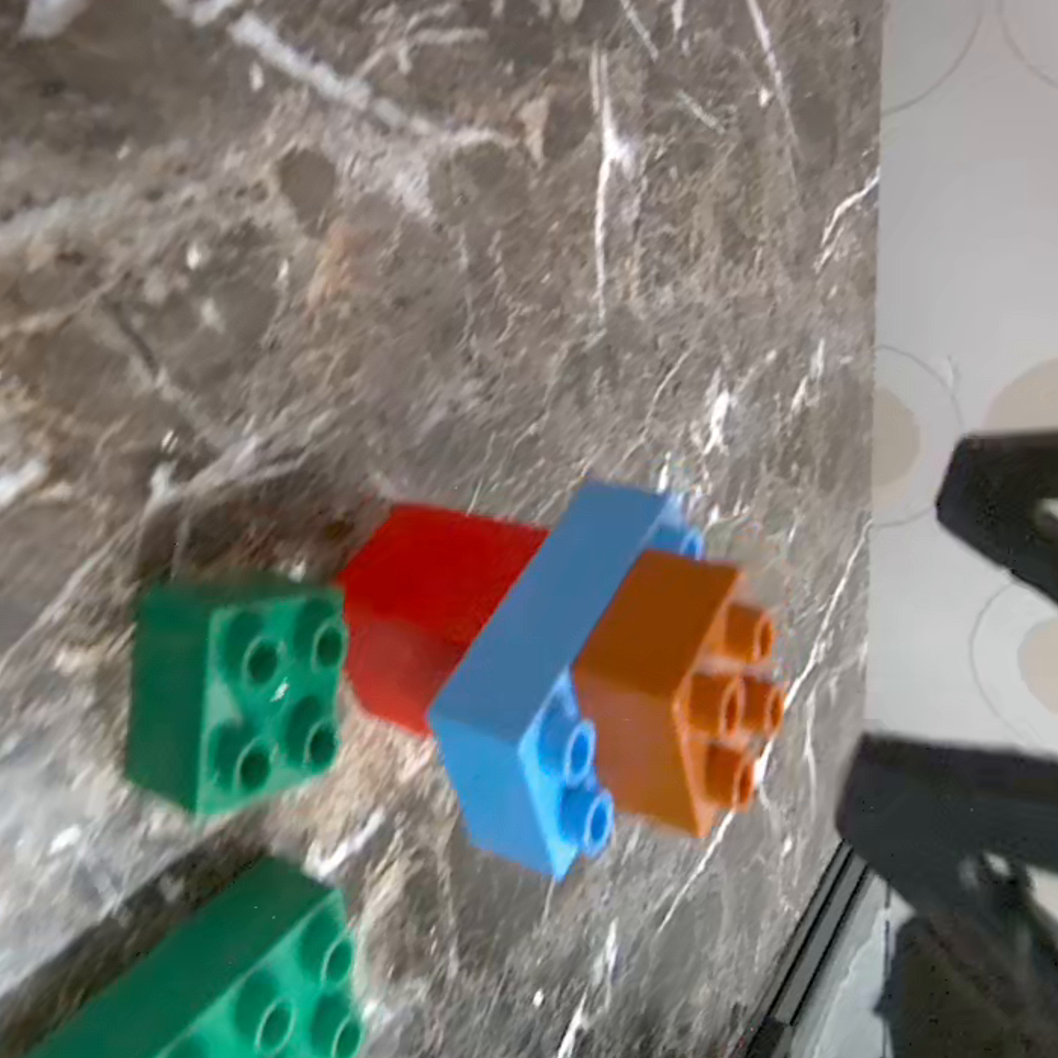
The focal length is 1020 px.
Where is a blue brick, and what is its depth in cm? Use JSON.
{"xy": [512, 734], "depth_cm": 16.4}
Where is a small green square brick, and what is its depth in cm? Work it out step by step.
Position in the image: (239, 651)
Edge pixels: (133, 690), (340, 704)
Size in pixels = sqrt((340 - 133)^2 + (704 - 690)^2) = 207 px
Actual size: about 3.6 cm
Depth = focal length * actual size / size in pixels = 1020 * 3.6 / 207 = 17.7 cm
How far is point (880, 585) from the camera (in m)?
0.62
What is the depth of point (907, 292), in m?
0.57
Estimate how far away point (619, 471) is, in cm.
31.2
